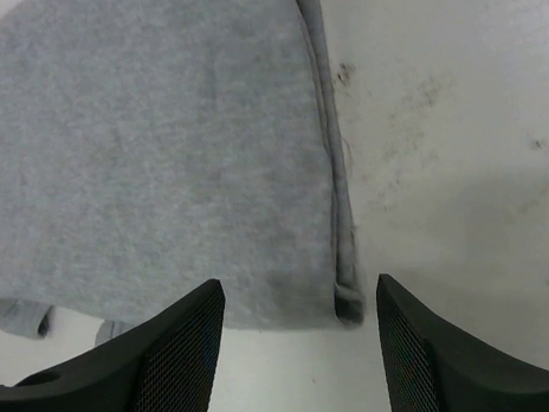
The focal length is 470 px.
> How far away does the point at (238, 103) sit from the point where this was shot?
19.6 centimetres
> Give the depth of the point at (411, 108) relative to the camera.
15.0 centimetres
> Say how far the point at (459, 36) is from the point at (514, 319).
8.9 centimetres
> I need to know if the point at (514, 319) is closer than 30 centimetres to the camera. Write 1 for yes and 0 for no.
1
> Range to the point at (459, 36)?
13.6 centimetres
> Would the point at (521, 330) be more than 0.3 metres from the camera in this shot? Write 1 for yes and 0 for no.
0
